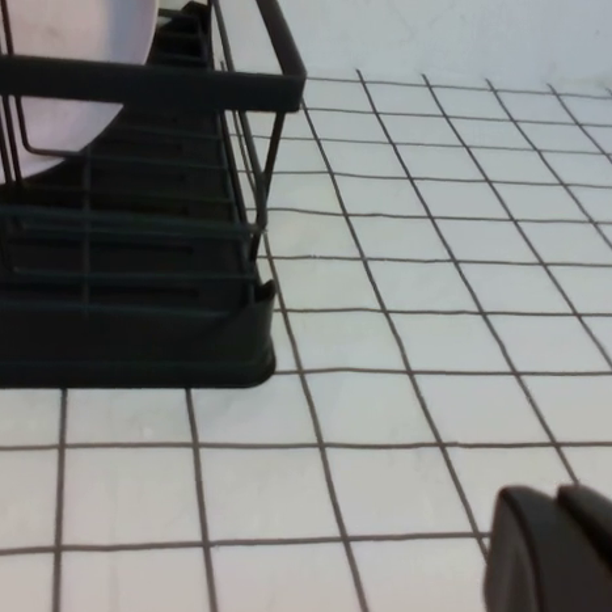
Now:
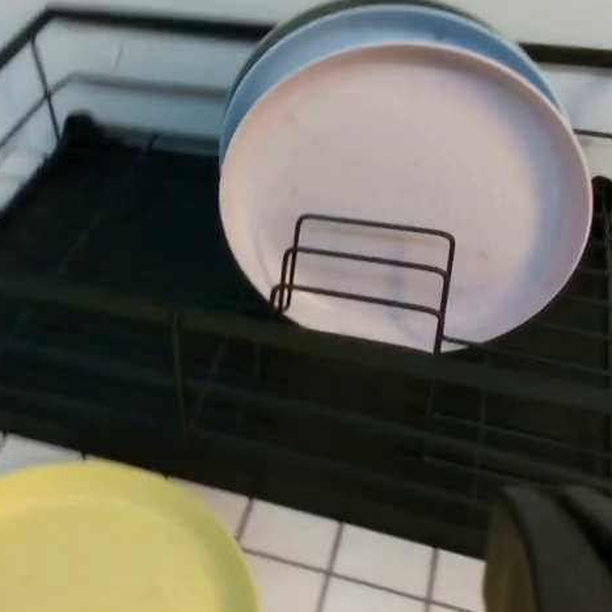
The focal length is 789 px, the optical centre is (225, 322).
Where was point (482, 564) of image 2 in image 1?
[125, 392]
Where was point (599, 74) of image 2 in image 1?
out of view
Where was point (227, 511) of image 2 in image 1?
out of view
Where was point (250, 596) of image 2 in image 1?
out of view
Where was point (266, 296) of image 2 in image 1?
out of view
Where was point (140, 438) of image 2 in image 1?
out of view
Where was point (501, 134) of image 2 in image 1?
out of view
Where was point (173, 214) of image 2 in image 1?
out of view
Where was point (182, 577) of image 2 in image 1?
out of view
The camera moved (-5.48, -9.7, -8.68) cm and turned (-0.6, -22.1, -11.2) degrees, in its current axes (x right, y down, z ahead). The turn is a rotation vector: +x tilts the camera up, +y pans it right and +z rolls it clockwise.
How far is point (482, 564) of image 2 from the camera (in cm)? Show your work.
In image 1: (125, 392)
Lens distortion: small
Corrected for the turn = (125, 392) rotated by (0.6, 22.1, 11.2) degrees = (421, 394)
Shift in y = 394 - 564 = -170 px
Pixels from centre = 394 - 322 = 72 px
Depth = (focal length * move down - pixels from centre * move ahead) / shift = (789 * (-9.7) - 72 * (-8.68)) / (-170) = (-7653.3 - (-624.96)) / (-170) = -7028.34 / (-170) = 41.3 cm
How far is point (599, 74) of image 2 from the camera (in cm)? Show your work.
In image 1: out of view, so can't triangulate
Depth ~ 55.0 cm
